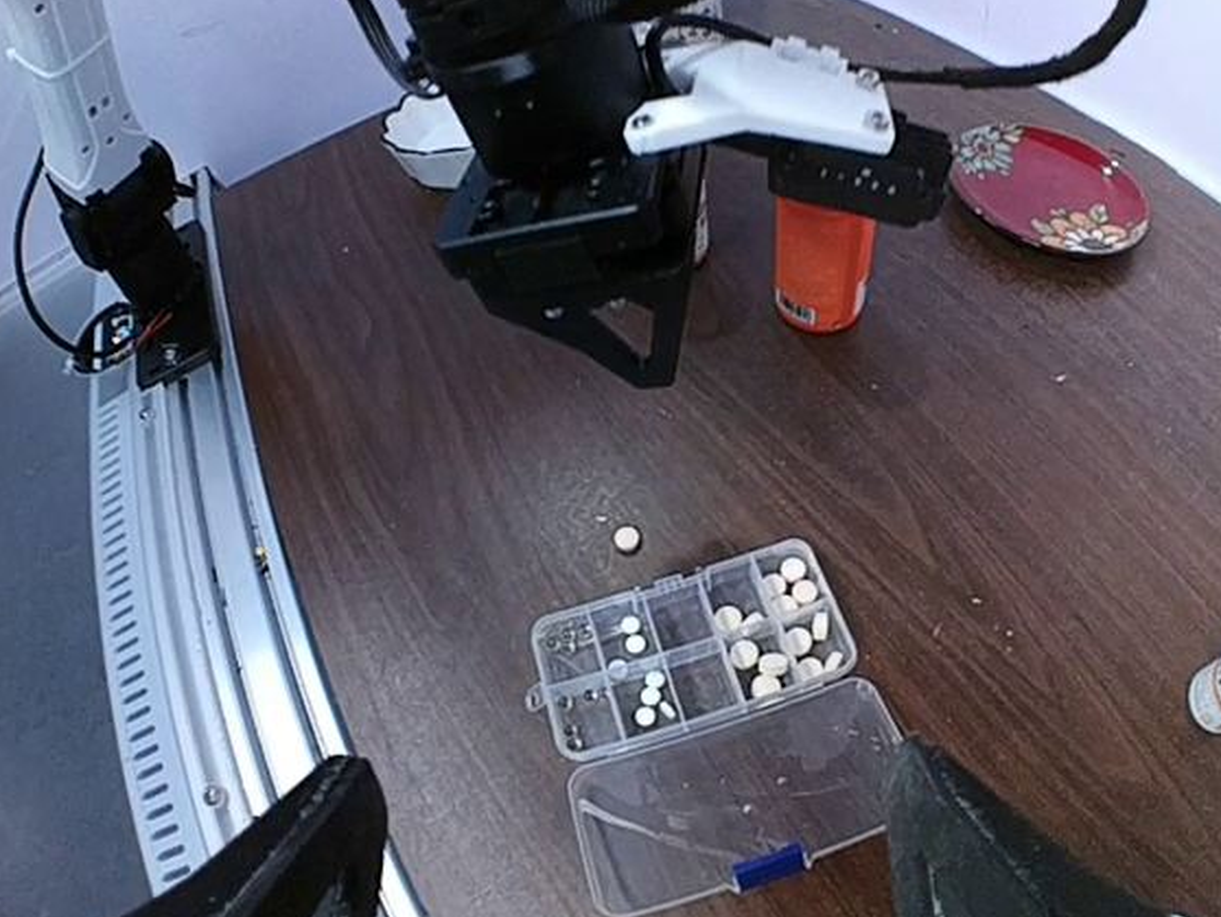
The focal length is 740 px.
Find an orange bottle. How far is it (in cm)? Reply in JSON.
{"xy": [821, 244], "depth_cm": 36.4}
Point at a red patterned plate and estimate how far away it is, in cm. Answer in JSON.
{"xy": [1051, 189], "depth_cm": 46.3}
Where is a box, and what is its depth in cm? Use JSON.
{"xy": [725, 795], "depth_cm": 26.6}
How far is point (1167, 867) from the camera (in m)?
0.207
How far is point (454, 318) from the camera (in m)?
0.458
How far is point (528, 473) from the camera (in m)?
0.378
